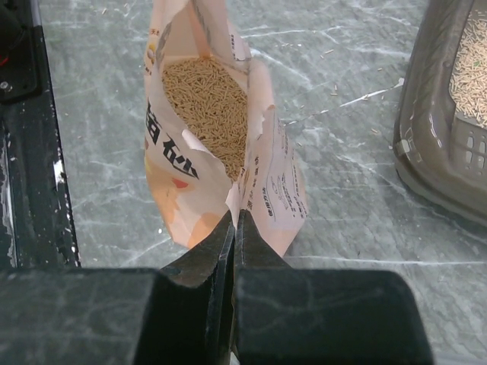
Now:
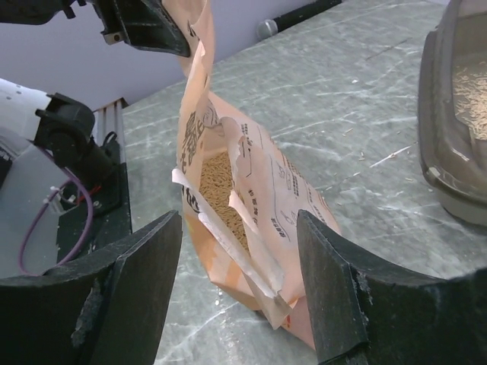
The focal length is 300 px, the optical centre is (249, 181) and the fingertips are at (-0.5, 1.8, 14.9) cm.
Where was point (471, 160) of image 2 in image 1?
[444, 148]
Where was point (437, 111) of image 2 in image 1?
[433, 74]
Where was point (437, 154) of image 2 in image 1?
[415, 126]
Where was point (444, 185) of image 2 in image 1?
[407, 162]
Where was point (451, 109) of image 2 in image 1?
[448, 77]
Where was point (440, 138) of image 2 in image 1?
[425, 111]
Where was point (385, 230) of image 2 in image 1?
[337, 183]
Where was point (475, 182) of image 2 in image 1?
[438, 170]
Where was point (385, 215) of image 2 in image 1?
[341, 166]
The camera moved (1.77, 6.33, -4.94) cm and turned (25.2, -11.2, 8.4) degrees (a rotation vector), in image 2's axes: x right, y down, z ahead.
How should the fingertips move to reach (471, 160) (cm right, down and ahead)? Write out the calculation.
In image 1: (444, 148)
Lens distortion: small
With the camera's turn undone = (444, 148) rotated by (-25.2, 11.2, -8.4) degrees = (551, 250)
Disparity in y = 250 - 160 = 90 px
Pixels from centre = 250 - 181 = 69 px
Depth = (focal length * move down - pixels from centre * move ahead) / disparity = (300 * 6.33 - 69 * (-4.94)) / 90 = (1899 - (-340.86)) / 90 = 2239.86 / 90 = 24.9 cm
Right of the camera ≈ 18.7 cm
Down from the camera ≈ -1.7 cm
From the fingertips = (right, down, depth) - fingertips = (18.7, -1.7, 24.9) - (-0.5, 1.8, 14.9) = (19.2, -3.5, 10.0) cm
If I closed now, would that point be between the fingertips? no
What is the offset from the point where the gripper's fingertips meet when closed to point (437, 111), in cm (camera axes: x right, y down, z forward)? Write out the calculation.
In image 1: (433, 74)
Lens distortion: small
With the camera's turn undone = (433, 74) rotated by (-25.2, 11.2, -8.4) degrees = (496, 174)
Disparity in y = 174 - 111 = 63 px
Pixels from centre = 174 - 181 = -7 px
Depth = (focal length * move down - pixels from centre * move ahead) / disparity = (300 * 6.33 - (-7) * (-4.94)) / 63 = (1899 - 34.58) / 63 = 1864.42 / 63 = 29.6 cm
Right of the camera ≈ 18.8 cm
Down from the camera ≈ -7.0 cm
From the fingertips = (right, down, depth) - fingertips = (18.8, -7.0, 29.6) - (-0.5, 1.8, 14.9) = (19.3, -8.8, 14.7) cm
If I closed now, would that point be between the fingertips? no
